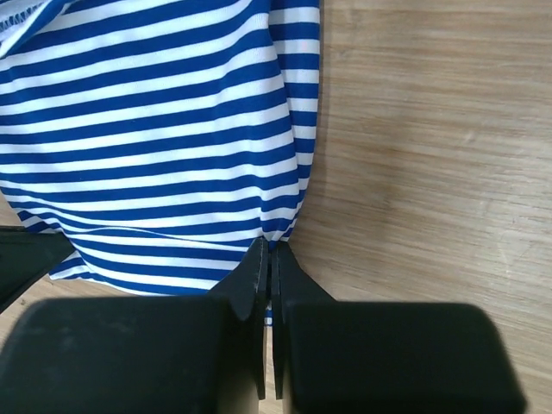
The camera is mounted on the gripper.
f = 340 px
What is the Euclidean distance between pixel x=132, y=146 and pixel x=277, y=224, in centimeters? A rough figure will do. About 8 centimeters.
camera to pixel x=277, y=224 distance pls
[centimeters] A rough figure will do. Close to 14 centimeters.
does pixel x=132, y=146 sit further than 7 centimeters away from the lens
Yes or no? Yes
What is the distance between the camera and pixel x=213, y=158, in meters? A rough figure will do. The depth is 0.14 meters.
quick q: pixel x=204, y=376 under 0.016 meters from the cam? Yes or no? No
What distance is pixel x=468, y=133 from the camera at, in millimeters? I'd estimate 112 millimeters.
